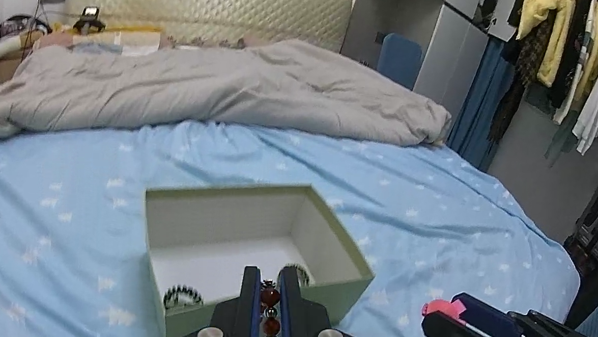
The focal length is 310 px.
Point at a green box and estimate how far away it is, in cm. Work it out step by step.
Position in the image: (205, 235)
Edge pixels: (150, 269), (354, 241)
Size in the image = √((354 − 150)² + (269 − 241)²) = 206 px
True size ≈ 27.1 cm
Depth = focal length × true size ÷ size in the image = 310 × 27.1 ÷ 206 = 40.8 cm
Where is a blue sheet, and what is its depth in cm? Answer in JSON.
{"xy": [22, 279], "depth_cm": 30.8}
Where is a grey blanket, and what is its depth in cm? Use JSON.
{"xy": [318, 81], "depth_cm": 116.9}
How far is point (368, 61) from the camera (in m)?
2.07
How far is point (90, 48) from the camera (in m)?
1.09
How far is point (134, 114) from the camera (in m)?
0.67
